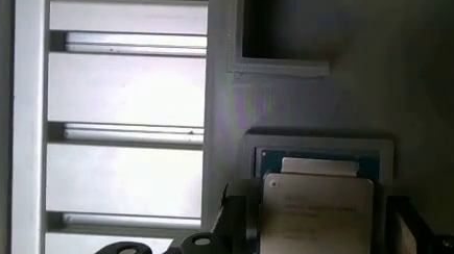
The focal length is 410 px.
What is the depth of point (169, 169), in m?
0.177
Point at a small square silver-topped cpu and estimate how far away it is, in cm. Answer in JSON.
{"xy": [315, 214], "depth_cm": 15.4}
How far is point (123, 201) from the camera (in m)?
0.178
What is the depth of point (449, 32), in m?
0.166
